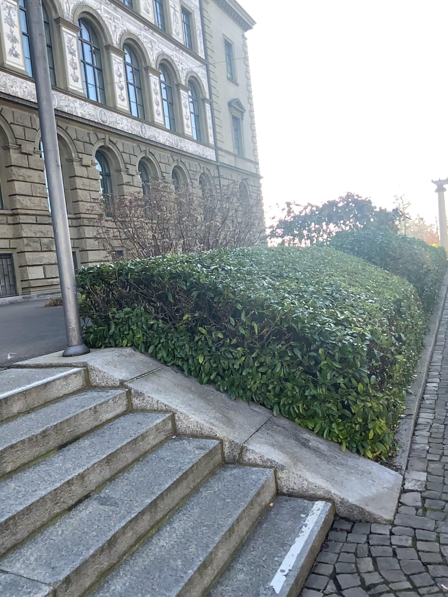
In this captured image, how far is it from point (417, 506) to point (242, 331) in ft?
5.09

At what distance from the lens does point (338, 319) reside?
3.70m

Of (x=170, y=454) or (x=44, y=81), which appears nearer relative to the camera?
(x=170, y=454)

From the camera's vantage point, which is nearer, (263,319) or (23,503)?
(23,503)

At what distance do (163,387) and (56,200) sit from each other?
1.62m

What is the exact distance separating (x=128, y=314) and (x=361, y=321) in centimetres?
185

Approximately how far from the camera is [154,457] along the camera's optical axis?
9.25ft

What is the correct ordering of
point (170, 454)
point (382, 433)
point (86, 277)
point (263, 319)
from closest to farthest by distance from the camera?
point (170, 454), point (382, 433), point (263, 319), point (86, 277)

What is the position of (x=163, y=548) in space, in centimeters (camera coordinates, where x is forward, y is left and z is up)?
(217, 26, -112)

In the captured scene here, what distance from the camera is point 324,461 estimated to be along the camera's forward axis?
3086 mm

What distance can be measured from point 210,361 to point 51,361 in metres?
1.21

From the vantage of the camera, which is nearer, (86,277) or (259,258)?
(86,277)

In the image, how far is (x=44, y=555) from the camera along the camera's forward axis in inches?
76.5

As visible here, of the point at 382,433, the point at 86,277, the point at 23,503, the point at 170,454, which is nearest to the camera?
the point at 23,503

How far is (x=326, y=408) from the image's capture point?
3354 millimetres

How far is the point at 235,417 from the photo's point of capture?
3.31m

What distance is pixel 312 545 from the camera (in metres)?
2.41

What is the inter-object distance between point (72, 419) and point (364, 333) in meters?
2.09

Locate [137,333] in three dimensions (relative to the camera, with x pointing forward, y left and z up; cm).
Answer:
(397, 68, -33)

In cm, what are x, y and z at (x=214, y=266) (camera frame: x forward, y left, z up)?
(414, 7, 22)

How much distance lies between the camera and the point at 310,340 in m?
3.47

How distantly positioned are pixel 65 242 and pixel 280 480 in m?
2.35

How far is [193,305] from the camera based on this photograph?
3.78 m
